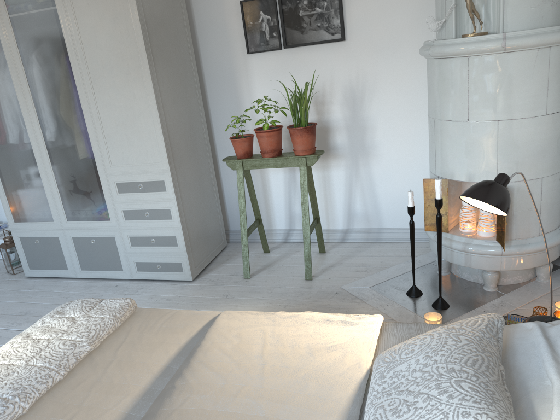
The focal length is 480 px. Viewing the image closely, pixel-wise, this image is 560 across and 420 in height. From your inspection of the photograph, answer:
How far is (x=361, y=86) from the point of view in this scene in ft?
10.6

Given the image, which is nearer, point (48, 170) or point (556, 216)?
point (556, 216)

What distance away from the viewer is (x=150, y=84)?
2857mm

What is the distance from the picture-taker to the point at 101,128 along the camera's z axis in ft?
10.0

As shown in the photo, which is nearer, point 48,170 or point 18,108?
point 48,170

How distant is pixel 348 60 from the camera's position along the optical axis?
3.20 m

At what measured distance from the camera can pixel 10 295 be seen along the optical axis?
11.3 feet

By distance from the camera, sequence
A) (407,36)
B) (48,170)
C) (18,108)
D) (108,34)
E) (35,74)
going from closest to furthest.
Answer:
1. (108,34)
2. (407,36)
3. (48,170)
4. (35,74)
5. (18,108)

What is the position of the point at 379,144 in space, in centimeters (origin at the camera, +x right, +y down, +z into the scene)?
(69, -51, 333)

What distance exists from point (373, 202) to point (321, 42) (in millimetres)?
1158

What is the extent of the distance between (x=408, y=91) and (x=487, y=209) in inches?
68.2

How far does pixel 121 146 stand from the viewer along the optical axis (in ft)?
10.1

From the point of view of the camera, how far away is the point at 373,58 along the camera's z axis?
10.3 feet

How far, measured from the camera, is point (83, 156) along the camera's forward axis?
5.02 m

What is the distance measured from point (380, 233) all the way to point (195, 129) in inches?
59.7

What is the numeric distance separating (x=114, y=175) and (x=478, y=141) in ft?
7.21

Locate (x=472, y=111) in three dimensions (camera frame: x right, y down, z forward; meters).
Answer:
(0.95, -0.53, 2.40)

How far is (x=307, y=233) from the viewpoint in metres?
3.06

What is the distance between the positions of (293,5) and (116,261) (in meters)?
2.11

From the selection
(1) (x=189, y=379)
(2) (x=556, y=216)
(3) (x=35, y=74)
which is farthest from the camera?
(3) (x=35, y=74)

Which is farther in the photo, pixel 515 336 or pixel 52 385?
pixel 52 385

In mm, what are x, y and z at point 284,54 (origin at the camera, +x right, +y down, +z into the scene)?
(28, -1119, 3310)

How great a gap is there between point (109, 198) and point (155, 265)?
544 millimetres
